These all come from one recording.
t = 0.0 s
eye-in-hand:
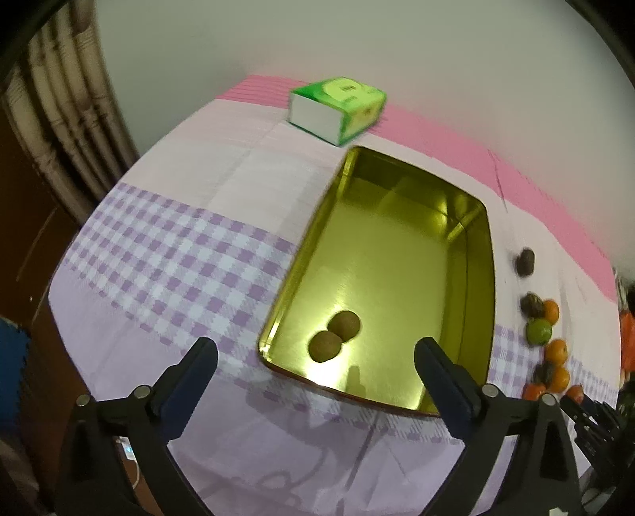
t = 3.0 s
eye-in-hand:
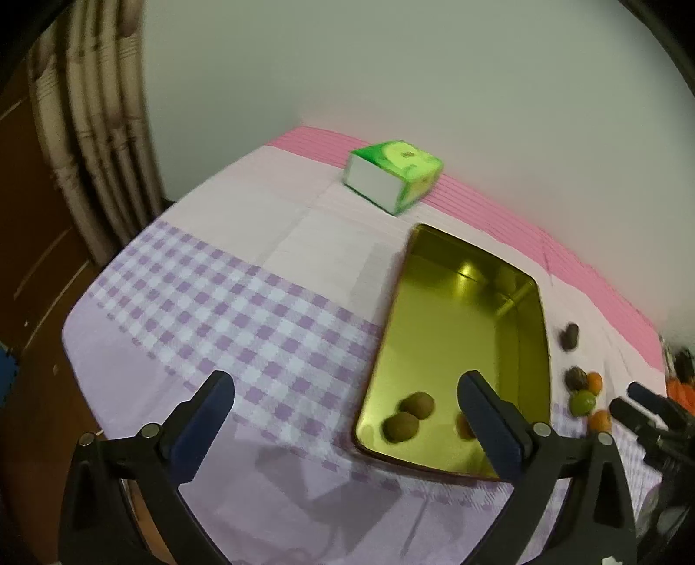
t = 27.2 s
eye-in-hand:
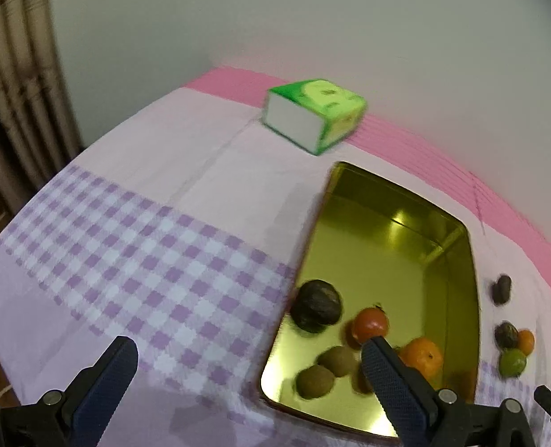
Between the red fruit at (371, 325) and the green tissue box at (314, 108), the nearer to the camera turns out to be the red fruit.
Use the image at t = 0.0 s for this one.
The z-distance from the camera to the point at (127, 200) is 9.2 inches.
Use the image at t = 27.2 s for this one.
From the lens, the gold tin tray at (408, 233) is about 11.6 inches away.
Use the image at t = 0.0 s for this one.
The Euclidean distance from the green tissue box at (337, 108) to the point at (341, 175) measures 4.3 inches.
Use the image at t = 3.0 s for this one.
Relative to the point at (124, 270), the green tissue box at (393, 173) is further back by 3.5 inches.
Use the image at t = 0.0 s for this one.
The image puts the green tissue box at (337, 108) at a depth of 10.3 inches.
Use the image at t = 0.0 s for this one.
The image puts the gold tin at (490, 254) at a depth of 8.1 inches.
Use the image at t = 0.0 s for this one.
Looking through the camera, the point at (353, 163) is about 9.9 inches away.
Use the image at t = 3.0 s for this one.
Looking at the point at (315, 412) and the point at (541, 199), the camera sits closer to the point at (315, 412).
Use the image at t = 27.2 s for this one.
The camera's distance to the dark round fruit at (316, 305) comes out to 7.4 inches.
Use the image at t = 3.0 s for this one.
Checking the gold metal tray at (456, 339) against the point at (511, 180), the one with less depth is the gold metal tray at (456, 339).
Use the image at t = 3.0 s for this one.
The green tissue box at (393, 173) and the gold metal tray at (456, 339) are 8.5 inches apart.
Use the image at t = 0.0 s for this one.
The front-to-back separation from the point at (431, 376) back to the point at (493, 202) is 8.7 inches.
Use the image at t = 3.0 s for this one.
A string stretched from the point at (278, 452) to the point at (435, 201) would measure 16.2 inches.
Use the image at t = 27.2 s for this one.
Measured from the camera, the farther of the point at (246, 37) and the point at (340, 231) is the point at (246, 37).
